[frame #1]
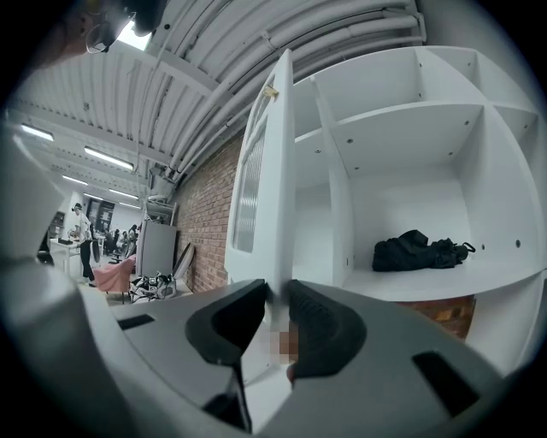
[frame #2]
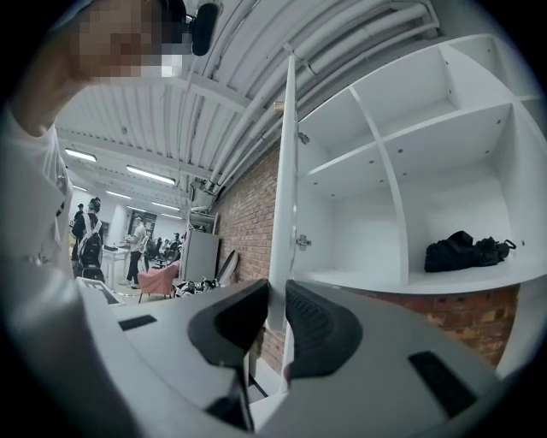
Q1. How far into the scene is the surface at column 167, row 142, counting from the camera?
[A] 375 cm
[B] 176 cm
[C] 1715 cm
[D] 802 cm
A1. B

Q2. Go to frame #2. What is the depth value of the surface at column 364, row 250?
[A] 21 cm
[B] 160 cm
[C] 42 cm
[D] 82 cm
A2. C

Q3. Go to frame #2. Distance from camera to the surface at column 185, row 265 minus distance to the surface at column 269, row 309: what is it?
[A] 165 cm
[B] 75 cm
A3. A

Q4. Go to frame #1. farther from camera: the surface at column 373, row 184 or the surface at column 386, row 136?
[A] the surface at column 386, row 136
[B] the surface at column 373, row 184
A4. B

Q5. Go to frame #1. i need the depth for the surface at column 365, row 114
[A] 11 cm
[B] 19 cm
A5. B

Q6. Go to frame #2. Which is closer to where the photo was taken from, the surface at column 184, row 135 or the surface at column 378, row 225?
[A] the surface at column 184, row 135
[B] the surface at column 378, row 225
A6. B

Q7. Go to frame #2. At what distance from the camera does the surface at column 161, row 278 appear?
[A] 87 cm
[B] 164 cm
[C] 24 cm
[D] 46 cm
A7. B

